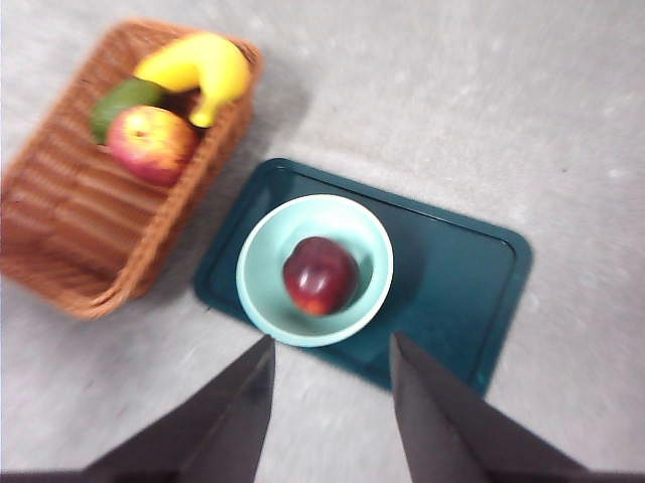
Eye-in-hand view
(1) Which one is more distant from the lens: the glossy dark maroon plum at (320, 275) or the brown woven wicker basket at (71, 236)?
(A) the glossy dark maroon plum
(B) the brown woven wicker basket
Solution: B
(2) Give the depth of the red-and-yellow apple at (152, 144) relative to the camera.
(A) 25.5 centimeters
(B) 10.3 centimeters
(C) 16.2 centimeters
(D) 40.1 centimeters
Solution: D
(3) Could you check which is nearer to the camera, the point at (454, 438) or the pale teal ceramic bowl at (264, 292)?
(A) the pale teal ceramic bowl at (264, 292)
(B) the point at (454, 438)
Solution: B
(4) distance camera the yellow banana at (197, 67)
(A) 42.3 centimeters
(B) 17.7 centimeters
(C) 27.4 centimeters
(D) 65.6 centimeters
Solution: A
(5) Farther one, the green fruit at (122, 101) or the dark rectangular plastic tray at (469, 292)?
(A) the dark rectangular plastic tray
(B) the green fruit
Solution: B
(6) Tell me: the point at (480, 232) or the point at (55, 246), which is nearer the camera?
(A) the point at (55, 246)
(B) the point at (480, 232)
Solution: B
(7) How far does the camera sit from the point at (157, 249)?
(A) 37.9 centimeters
(B) 80.3 centimeters
Solution: A
